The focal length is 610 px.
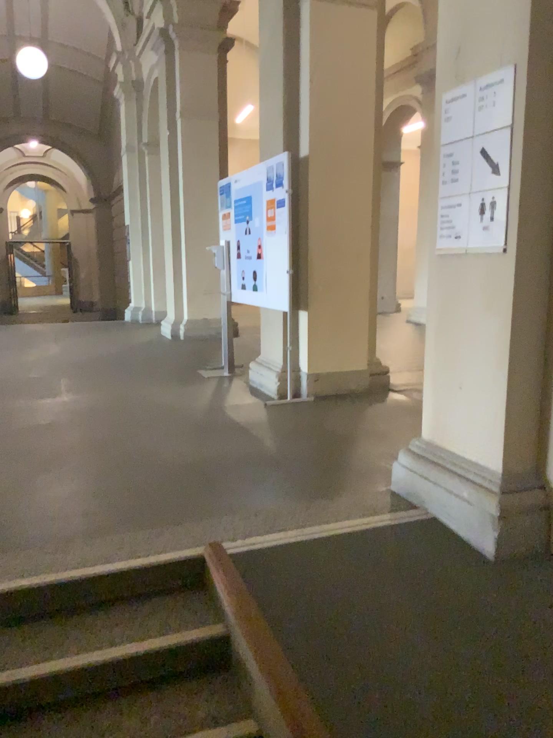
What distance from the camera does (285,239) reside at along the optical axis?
4.73 metres

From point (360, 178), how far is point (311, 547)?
11.1 ft

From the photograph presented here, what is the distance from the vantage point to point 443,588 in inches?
87.0

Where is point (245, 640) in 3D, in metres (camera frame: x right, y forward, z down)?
(-0.09, 1.84, 0.84)

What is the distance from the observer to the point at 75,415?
14.8ft

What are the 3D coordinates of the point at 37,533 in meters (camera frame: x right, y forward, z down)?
(-1.00, 2.58, 0.73)

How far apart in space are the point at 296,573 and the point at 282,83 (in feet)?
12.7

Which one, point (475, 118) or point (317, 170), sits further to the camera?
point (317, 170)

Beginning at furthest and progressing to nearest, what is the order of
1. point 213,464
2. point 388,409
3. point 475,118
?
point 388,409 → point 213,464 → point 475,118

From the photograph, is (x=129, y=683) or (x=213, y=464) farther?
(x=213, y=464)

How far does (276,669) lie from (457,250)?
1.78m

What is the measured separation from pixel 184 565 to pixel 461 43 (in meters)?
2.37

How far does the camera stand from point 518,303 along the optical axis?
90.3 inches

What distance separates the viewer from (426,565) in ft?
7.73

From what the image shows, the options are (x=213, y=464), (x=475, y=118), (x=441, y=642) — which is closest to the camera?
(x=441, y=642)

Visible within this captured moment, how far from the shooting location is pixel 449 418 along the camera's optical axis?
8.90 ft

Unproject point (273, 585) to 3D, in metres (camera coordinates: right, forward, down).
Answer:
(-0.01, 2.19, 0.81)

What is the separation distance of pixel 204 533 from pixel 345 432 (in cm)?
174

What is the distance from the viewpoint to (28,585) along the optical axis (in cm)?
216

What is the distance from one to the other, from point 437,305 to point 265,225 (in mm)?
2338

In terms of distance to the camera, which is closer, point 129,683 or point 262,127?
point 129,683

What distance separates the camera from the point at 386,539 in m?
2.55

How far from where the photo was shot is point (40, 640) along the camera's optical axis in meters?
2.06
